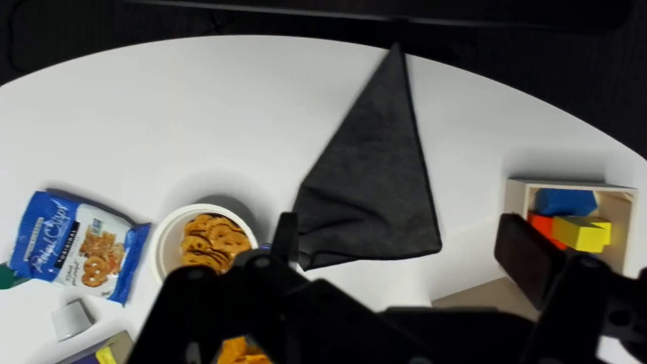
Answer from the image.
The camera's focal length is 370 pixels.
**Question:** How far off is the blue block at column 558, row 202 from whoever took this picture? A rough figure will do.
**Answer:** approximately 48 cm

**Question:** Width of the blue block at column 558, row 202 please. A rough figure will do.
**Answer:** approximately 3 cm

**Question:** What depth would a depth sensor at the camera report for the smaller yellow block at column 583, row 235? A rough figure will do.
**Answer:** approximately 45 cm

